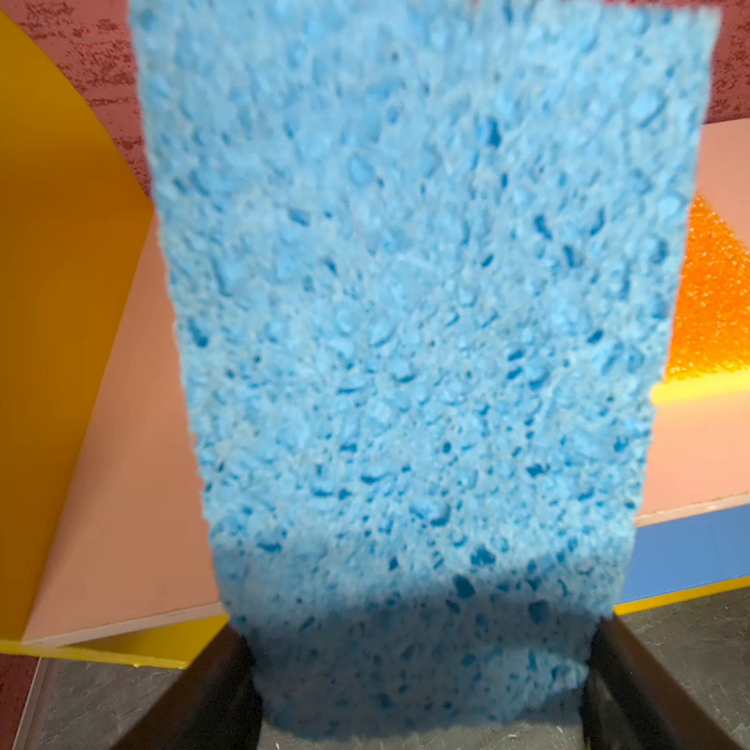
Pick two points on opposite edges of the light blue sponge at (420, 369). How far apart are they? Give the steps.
True size ≈ 7.0 cm
Edge pixels: (181, 369), (662, 369)
Size in the image = 662 - 181 = 481 px
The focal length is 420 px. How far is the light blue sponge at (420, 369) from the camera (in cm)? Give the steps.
Depth = focal length · true size / size in the image = 420 · 7.0 / 481 = 6.1 cm
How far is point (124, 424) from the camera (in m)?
0.164
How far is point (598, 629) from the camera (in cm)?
7.9
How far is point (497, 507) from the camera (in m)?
0.068
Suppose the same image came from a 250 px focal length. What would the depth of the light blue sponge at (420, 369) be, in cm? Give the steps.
Depth = focal length · true size / size in the image = 250 · 7.0 / 481 = 3.6 cm
